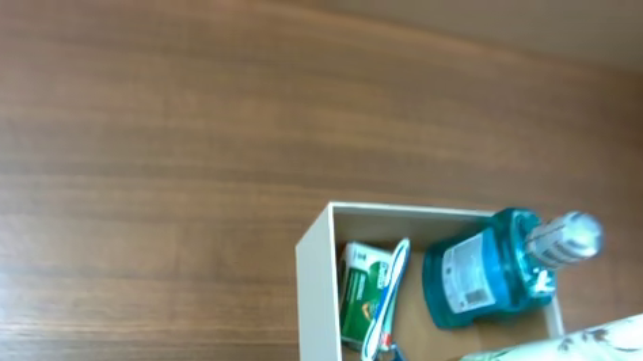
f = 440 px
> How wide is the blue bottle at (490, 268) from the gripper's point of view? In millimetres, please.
76 millimetres.
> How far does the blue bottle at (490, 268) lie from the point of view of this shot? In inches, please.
13.3 inches.
